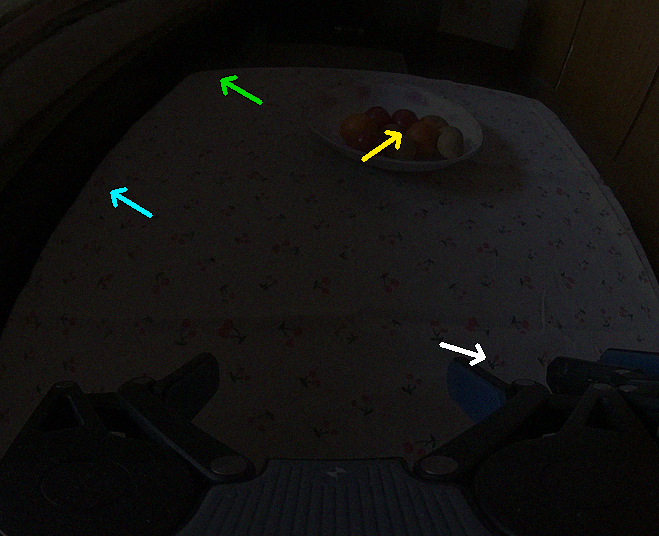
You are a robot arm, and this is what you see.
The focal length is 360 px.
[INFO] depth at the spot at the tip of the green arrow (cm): 46.2
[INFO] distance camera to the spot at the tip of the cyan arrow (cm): 28.8
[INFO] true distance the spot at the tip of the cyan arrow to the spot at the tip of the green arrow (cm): 27.4
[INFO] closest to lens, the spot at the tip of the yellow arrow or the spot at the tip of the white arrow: spot at the tip of the white arrow
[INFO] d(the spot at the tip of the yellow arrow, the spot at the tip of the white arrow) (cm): 21.8
